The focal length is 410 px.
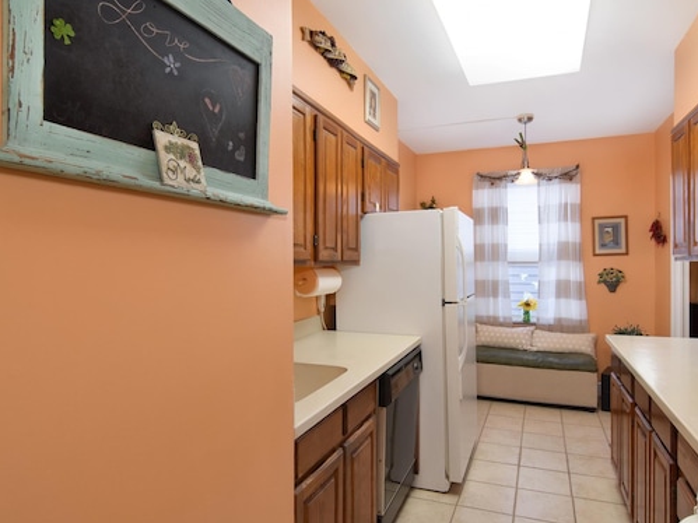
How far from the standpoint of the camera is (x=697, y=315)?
3154 mm

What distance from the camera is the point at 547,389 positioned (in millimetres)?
3711

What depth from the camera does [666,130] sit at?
3535 mm

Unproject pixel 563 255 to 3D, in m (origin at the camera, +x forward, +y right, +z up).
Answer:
(4.09, 2.20, 0.07)

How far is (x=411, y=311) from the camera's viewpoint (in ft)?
8.19

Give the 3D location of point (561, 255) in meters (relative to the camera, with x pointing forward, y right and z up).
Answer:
(4.09, 2.19, 0.07)

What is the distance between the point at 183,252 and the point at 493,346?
3774mm

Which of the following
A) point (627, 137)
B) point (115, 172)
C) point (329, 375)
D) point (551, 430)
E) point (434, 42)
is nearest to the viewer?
point (115, 172)

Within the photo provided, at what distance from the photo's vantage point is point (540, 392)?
3743 mm

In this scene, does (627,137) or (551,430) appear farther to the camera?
(627,137)

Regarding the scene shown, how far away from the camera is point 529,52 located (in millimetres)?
2362

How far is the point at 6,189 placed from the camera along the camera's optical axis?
59 centimetres

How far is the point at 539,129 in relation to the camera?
12.6 ft

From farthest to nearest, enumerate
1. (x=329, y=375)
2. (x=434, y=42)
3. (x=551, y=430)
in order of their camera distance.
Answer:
(x=551, y=430) → (x=434, y=42) → (x=329, y=375)

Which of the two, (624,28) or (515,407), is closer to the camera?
(624,28)

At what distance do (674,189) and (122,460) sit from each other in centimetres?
279

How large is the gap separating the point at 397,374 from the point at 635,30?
2.27 metres

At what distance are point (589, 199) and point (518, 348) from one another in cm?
172

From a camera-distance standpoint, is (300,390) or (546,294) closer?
(300,390)

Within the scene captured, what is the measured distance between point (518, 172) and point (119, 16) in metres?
4.23

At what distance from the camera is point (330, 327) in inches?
110

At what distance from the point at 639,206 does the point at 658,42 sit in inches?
83.8

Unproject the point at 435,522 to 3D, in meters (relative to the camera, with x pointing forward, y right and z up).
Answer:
(2.20, 0.47, -1.39)
